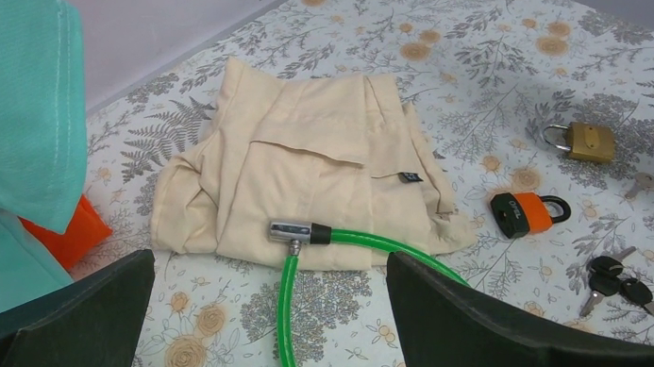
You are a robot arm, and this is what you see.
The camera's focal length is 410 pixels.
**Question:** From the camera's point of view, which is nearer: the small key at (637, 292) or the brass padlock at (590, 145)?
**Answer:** small key

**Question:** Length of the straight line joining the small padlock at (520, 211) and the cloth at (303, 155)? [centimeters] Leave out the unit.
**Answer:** 22.0

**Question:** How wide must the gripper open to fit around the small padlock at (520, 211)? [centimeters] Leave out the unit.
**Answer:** 4.2

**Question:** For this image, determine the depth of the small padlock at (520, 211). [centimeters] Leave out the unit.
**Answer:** 39.5

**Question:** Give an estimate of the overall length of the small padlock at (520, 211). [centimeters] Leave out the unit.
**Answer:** 7.5

